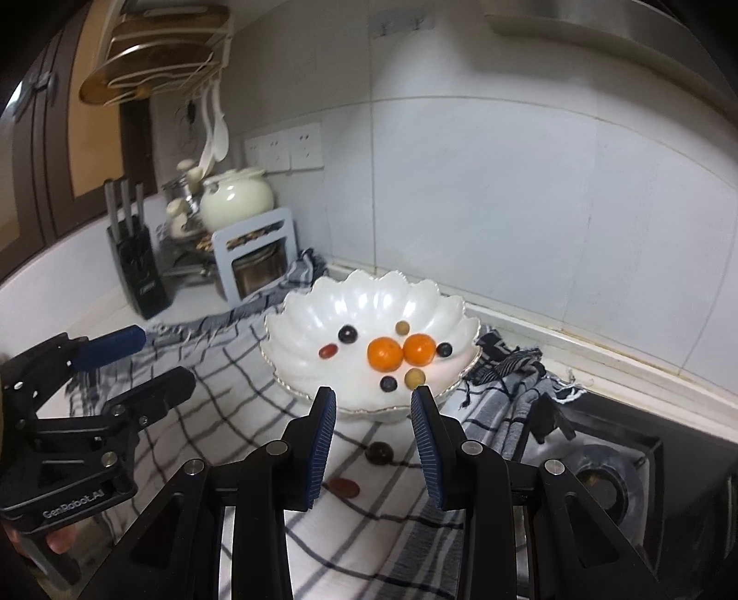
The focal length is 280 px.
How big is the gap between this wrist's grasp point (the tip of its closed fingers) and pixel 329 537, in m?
0.182

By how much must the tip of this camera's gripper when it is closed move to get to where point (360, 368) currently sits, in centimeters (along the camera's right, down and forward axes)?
(-1.8, 3.3, 25.2)

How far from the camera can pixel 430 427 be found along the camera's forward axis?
3.58 inches

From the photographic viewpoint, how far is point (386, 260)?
19.86 inches

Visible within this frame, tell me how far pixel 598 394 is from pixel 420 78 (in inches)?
20.53

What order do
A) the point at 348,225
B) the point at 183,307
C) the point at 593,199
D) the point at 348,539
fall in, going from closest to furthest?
the point at 348,539 < the point at 593,199 < the point at 348,225 < the point at 183,307

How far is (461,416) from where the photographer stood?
316 millimetres

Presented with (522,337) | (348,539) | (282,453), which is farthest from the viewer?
(522,337)

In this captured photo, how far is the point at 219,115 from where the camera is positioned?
0.401 meters

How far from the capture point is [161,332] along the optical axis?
450mm

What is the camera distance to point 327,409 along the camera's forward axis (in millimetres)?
104

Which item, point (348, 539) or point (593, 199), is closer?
point (348, 539)

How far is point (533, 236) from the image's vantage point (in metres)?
0.335

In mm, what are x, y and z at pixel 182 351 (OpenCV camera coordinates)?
(-334, 59, 415)

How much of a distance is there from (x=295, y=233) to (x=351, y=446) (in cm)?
47.9

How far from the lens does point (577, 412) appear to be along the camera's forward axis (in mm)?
242

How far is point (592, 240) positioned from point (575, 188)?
0.236 ft

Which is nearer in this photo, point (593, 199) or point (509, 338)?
point (593, 199)

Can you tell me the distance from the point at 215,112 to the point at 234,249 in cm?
30.8

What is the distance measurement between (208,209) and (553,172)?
0.580 meters

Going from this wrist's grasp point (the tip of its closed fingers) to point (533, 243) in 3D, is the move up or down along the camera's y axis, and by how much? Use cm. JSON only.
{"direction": "up", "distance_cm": 13.9}

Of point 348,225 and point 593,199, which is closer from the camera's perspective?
point 593,199

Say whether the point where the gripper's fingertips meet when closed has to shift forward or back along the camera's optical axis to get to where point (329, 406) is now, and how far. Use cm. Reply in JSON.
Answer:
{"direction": "back", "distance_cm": 2.2}

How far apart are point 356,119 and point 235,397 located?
465 millimetres

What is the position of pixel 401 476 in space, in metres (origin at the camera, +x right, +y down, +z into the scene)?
(0.028, 0.158, 0.252)

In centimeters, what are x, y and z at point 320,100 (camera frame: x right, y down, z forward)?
(-9.5, -39.0, 39.6)

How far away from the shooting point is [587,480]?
180 mm
